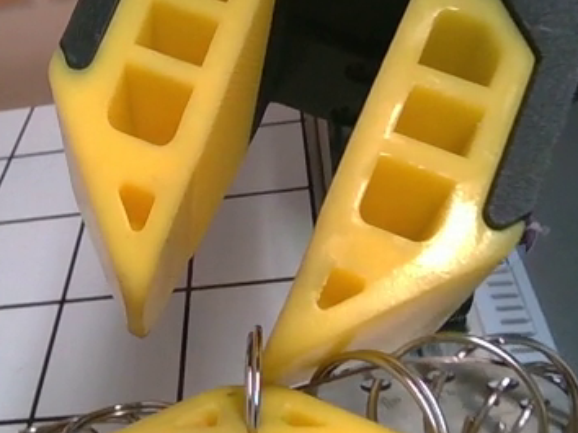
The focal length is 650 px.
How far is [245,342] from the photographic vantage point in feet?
1.470

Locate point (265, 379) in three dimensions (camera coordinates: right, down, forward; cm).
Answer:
(-0.3, 2.2, 9.1)

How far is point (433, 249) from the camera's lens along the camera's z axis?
0.293ft

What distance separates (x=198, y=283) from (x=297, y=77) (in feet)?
1.171

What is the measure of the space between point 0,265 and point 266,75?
0.463 m

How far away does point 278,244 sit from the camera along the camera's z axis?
512 mm

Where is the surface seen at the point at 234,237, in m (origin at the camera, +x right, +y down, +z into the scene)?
(-0.045, 0.017, 0.523)

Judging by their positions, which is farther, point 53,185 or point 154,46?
point 53,185

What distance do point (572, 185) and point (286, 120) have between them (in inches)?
10.21

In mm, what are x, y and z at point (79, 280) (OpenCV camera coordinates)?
(-167, 51, 505)

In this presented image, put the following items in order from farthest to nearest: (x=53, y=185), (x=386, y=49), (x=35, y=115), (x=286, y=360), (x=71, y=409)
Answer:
(x=35, y=115) > (x=53, y=185) > (x=71, y=409) > (x=386, y=49) > (x=286, y=360)

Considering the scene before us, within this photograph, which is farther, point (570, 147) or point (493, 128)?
point (570, 147)

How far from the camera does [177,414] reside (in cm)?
8.1

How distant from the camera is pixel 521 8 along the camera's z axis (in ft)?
0.314

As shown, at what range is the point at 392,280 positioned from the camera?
88 mm

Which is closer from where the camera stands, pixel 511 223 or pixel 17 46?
pixel 511 223

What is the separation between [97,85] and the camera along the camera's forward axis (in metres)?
0.091

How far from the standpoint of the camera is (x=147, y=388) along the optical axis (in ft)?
1.404

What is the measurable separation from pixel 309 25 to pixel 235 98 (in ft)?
0.151

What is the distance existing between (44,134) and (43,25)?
0.143 m

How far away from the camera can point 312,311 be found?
0.087m

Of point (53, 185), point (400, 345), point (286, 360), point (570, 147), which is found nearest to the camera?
point (286, 360)

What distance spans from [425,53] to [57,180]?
558 millimetres
